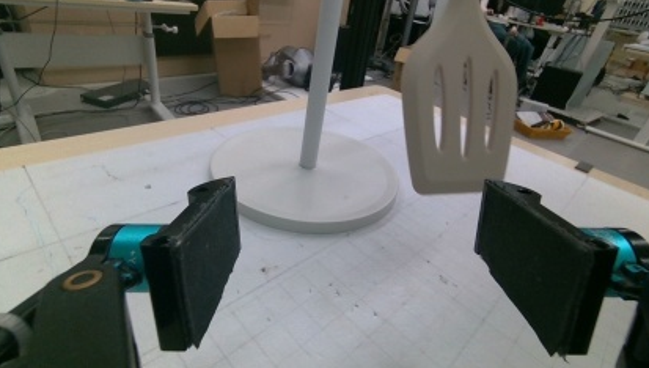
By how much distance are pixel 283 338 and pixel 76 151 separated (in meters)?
0.313

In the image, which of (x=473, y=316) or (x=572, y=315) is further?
(x=473, y=316)

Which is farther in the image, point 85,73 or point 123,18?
point 85,73

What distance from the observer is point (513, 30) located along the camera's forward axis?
3.436 m

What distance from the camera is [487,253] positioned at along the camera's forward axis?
9.9cm

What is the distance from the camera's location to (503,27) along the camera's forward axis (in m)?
3.523

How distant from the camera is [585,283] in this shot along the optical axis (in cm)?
6.5

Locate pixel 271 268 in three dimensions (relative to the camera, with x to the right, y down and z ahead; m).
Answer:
(-0.042, 0.066, 0.267)

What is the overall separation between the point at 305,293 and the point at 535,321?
190mm

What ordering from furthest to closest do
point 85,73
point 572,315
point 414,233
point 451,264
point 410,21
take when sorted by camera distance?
1. point 410,21
2. point 85,73
3. point 414,233
4. point 451,264
5. point 572,315

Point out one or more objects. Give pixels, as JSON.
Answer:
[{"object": "blade", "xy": [461, 112]}]

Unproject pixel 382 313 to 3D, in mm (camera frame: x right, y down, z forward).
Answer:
(42, 93, 245)

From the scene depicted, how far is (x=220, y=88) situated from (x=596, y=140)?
2924 mm

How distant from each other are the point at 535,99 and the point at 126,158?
363.3 centimetres

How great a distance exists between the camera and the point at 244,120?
0.496 m

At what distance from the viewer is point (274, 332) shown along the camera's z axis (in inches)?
8.71

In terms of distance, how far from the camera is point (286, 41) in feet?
9.735

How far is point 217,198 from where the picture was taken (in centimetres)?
8.8
